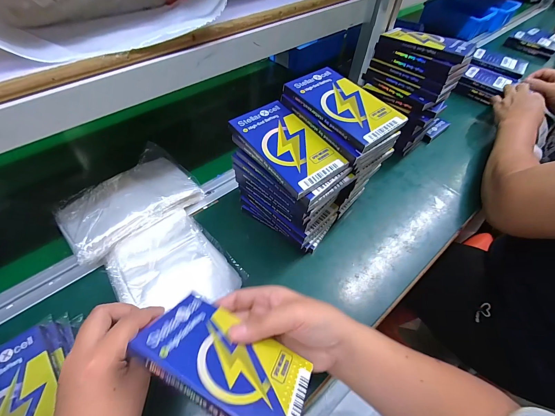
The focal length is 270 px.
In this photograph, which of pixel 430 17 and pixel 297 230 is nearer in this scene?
pixel 297 230

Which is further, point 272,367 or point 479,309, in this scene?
point 479,309

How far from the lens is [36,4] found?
272 millimetres

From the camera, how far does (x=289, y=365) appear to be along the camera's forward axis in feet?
0.748

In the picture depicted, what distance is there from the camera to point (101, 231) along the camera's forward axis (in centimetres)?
35.1

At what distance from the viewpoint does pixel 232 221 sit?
426mm

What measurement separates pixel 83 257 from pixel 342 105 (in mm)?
371

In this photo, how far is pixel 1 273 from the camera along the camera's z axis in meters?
0.371

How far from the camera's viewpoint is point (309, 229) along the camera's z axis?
363mm

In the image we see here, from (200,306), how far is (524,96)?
2.265ft

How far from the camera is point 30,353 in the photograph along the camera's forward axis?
0.274 m

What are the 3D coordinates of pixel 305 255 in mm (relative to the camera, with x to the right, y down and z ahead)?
(42, 70, 398)

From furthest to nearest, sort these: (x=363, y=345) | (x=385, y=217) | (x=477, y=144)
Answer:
(x=477, y=144)
(x=385, y=217)
(x=363, y=345)

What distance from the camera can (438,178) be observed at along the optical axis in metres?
0.495

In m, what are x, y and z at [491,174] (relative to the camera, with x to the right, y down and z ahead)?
(0.347, -0.055, 0.431)

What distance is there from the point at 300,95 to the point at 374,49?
241 mm

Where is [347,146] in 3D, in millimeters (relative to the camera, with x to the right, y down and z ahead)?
(78, -69, 297)

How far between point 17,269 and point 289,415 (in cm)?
42.6

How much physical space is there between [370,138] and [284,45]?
21.6 cm

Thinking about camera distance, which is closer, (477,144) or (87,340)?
(87,340)

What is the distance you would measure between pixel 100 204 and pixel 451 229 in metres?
0.538

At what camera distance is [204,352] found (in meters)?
0.208

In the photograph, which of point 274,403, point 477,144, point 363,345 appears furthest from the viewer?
point 477,144
